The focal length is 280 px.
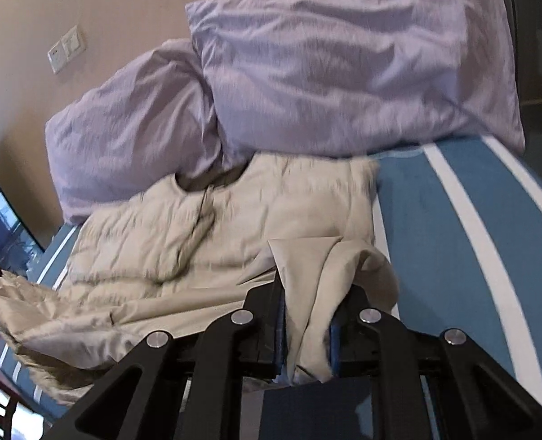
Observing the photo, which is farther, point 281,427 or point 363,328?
point 281,427

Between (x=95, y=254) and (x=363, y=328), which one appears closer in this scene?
(x=363, y=328)

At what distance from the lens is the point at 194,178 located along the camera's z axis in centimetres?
56.6

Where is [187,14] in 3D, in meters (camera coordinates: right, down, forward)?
(-0.195, -0.425, 0.449)

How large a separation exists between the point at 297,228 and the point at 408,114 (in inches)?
12.03

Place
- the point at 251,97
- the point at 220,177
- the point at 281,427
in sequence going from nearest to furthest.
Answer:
1. the point at 281,427
2. the point at 251,97
3. the point at 220,177

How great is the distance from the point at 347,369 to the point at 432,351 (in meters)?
0.03

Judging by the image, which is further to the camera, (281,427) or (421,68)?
(421,68)

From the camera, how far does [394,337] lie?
2.52 inches

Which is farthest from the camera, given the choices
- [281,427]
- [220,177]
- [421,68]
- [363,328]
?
[220,177]

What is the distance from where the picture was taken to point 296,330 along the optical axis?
8.6 cm

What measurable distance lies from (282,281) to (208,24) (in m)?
0.53

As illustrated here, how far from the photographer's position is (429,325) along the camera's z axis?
8.77 inches

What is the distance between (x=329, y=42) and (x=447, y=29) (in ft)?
0.70

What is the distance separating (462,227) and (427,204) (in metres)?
0.06

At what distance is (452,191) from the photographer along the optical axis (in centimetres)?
33.2

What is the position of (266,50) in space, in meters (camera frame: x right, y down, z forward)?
(-0.015, -0.284, 0.407)

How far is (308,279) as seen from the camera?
0.10 meters

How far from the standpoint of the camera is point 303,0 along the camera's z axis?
1.207 ft

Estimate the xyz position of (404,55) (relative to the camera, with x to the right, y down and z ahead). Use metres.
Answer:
(0.213, -0.267, 0.356)

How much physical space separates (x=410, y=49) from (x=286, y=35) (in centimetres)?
21.1

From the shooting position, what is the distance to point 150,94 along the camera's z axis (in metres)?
0.51

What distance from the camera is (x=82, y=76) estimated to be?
0.59 meters
